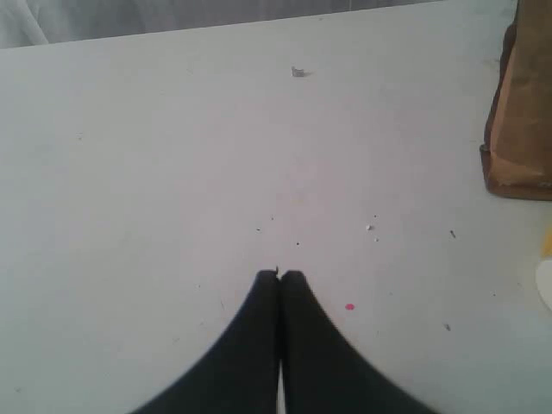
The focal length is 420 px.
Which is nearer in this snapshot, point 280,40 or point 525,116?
point 525,116

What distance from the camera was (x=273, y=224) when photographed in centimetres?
33.0

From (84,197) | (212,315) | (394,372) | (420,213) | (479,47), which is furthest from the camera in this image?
(479,47)

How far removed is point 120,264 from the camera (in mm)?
315

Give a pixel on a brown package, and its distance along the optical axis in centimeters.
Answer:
(522, 129), 29.1 centimeters

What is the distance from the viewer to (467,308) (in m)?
0.259

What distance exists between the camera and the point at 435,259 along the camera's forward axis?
289 mm

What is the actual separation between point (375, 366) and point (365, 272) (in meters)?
0.065

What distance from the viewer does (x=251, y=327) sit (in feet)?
0.281

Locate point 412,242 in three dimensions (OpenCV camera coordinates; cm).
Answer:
(9.8, 3.9, 30.2)

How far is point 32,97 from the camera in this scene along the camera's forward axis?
0.553 metres

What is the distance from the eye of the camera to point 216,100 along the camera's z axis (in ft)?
1.626

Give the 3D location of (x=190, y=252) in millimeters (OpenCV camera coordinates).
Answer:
(-63, 48, 317)

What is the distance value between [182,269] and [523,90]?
259mm

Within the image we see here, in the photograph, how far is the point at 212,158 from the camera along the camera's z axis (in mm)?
408

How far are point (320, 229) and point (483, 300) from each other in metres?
0.116

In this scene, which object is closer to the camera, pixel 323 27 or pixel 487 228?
pixel 487 228

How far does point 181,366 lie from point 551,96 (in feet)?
0.920
